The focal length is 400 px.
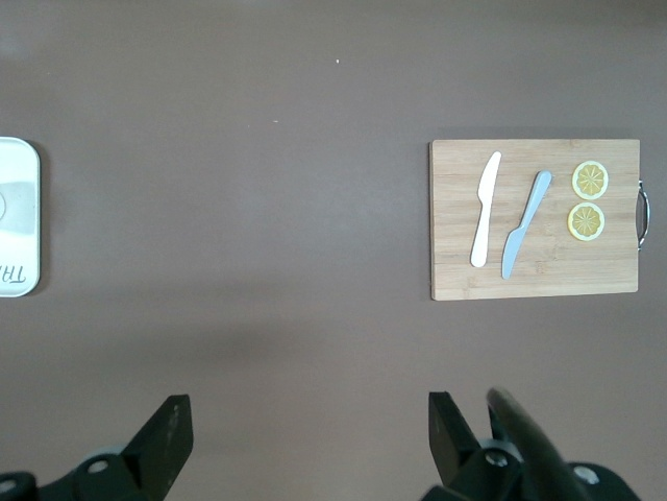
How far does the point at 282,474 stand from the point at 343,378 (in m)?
0.172

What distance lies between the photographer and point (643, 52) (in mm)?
624

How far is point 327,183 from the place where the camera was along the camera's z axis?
1.948 ft

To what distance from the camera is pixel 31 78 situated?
21.79 inches

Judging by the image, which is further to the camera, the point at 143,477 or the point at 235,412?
the point at 235,412

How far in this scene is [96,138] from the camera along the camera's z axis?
0.565 meters

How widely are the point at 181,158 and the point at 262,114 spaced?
131 mm

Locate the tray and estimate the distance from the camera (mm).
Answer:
[16,224], 559 mm

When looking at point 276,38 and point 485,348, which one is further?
point 485,348

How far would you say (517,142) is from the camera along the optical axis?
60.2cm

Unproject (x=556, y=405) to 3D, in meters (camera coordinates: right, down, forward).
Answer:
(0.352, 0.245, 0.639)

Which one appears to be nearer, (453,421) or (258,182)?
(453,421)

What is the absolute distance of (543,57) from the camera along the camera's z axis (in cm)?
61.2

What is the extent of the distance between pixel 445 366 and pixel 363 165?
0.332m

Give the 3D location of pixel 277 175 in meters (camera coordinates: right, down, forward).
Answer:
(-0.085, -0.111, 0.587)

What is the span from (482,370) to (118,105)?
665 millimetres

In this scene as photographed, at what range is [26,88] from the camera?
21.79 inches

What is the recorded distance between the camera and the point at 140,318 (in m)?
0.581
